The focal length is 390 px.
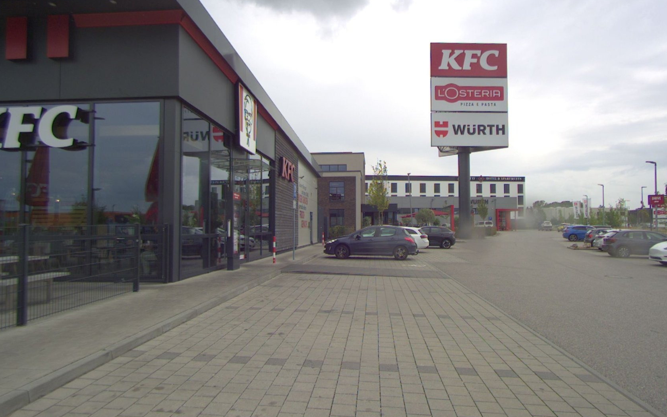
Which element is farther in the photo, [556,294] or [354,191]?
[354,191]

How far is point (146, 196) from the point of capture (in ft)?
42.4

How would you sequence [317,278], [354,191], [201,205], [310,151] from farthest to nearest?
[310,151]
[354,191]
[201,205]
[317,278]

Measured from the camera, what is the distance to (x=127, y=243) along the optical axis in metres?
7.57

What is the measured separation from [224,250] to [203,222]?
3.46 ft

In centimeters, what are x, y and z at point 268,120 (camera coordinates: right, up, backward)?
(-279, 362, -1690)

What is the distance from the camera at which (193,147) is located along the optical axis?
4284 cm

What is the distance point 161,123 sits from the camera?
9028 mm

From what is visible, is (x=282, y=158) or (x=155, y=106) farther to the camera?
(x=282, y=158)

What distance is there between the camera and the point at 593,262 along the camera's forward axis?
51.0 feet

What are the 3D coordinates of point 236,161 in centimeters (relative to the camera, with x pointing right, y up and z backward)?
(-309, 144, -1263)

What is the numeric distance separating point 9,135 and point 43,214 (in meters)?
5.60

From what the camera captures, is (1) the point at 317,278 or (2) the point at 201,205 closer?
(1) the point at 317,278

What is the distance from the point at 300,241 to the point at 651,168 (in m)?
24.6

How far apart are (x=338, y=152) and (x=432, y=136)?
37.5ft

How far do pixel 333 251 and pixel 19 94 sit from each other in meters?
11.9

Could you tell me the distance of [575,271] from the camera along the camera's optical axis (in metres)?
12.7

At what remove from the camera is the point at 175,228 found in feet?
30.0

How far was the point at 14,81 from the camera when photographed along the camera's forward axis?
30.4ft

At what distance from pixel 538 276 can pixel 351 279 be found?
18.4ft

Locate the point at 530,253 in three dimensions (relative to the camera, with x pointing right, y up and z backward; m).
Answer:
(10.35, -2.26, -20.34)

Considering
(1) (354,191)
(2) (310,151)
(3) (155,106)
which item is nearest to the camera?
(3) (155,106)

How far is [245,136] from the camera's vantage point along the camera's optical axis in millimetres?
13409
